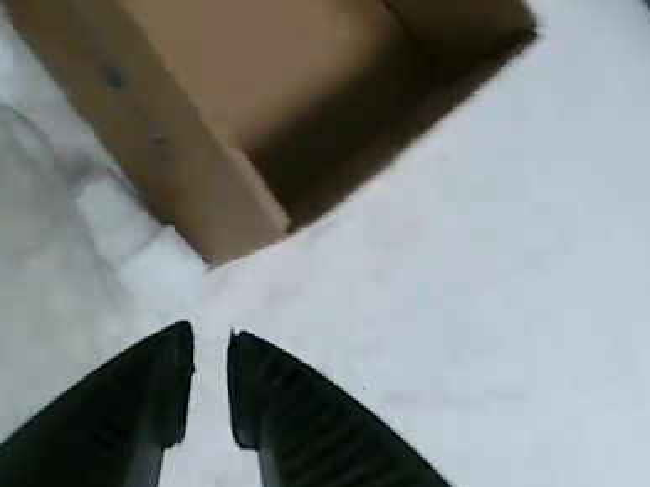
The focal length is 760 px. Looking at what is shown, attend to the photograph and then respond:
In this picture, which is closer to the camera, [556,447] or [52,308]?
[52,308]

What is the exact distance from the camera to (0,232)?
20.2cm

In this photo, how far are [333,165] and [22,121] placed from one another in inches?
4.17

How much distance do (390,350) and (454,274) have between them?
0.04 metres

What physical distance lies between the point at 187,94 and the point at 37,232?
0.06 metres

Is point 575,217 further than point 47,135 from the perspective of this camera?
Yes

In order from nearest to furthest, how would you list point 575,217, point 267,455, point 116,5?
point 267,455 < point 116,5 < point 575,217

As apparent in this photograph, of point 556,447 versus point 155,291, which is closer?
point 155,291

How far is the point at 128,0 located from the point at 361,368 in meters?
0.14

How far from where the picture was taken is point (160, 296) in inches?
8.59

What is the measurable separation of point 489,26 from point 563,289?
11.1 centimetres

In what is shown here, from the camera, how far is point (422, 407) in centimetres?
26.5

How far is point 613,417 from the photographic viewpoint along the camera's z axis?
0.32m

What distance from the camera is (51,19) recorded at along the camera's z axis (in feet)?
0.66

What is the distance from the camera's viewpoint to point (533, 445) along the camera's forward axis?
28.8 cm

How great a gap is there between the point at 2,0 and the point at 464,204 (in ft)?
0.59

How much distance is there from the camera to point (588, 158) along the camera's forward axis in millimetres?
352

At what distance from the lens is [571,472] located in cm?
29.5

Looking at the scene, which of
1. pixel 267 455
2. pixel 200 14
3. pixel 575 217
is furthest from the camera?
pixel 575 217

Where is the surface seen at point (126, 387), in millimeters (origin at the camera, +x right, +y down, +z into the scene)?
(-31, 22, 115)

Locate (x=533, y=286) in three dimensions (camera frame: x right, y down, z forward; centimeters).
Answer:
(8.3, 1.7, 31.0)

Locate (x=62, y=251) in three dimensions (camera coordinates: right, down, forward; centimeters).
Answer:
(-7.4, 0.2, 21.1)

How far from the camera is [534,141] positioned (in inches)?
13.22
